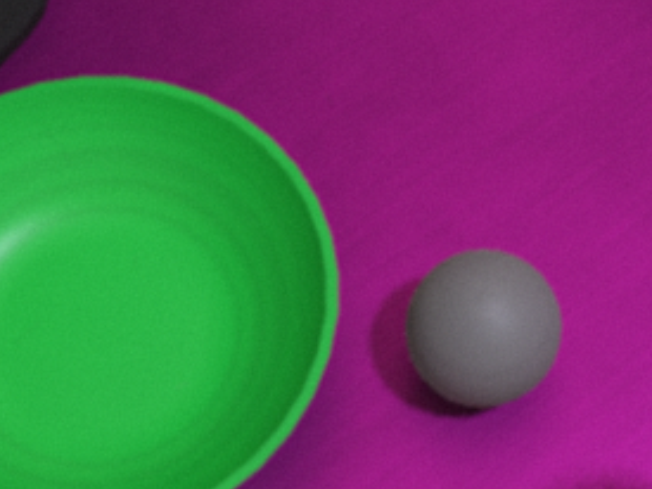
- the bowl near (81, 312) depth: 514mm
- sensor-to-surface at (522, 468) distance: 494mm
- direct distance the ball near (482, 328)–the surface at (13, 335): 133mm
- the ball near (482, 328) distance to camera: 467mm
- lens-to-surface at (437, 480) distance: 494mm
